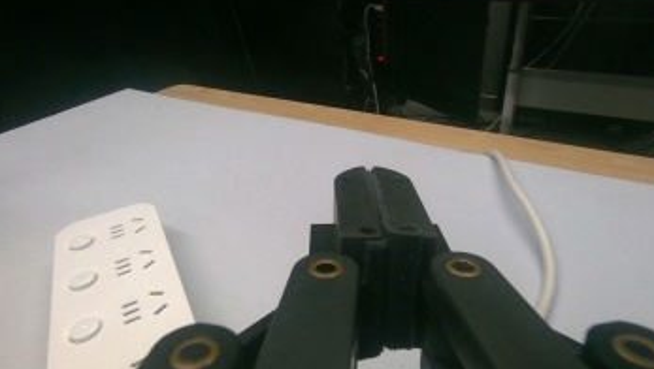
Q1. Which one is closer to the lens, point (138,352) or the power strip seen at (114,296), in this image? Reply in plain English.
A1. In this photo, of point (138,352) and the power strip seen at (114,296), the one closer to the camera is point (138,352).

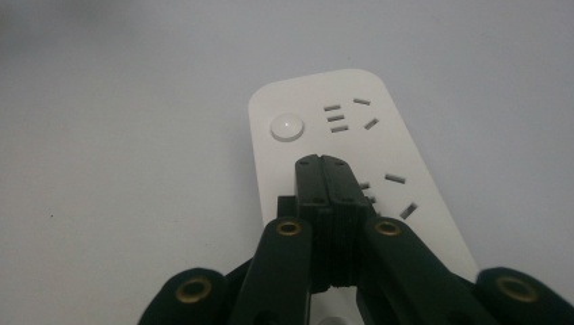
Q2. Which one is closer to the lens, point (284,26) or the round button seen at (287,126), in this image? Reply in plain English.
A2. In this photo, of point (284,26) and the round button seen at (287,126), the one closer to the camera is the round button seen at (287,126).

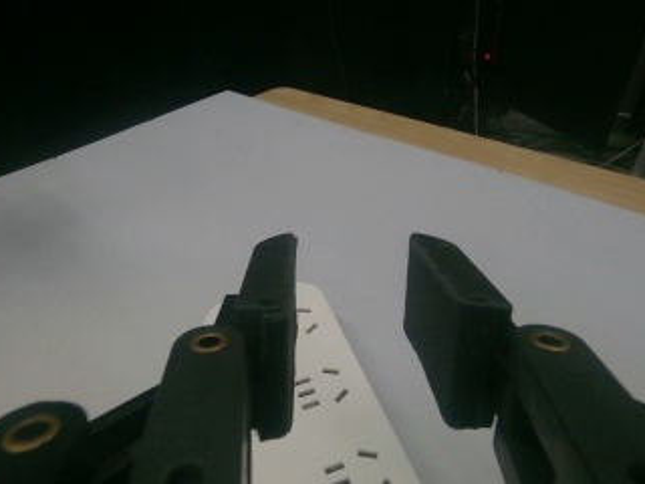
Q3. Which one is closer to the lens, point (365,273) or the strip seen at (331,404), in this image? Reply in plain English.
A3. In this photo, of point (365,273) and the strip seen at (331,404), the one closer to the camera is the strip seen at (331,404).

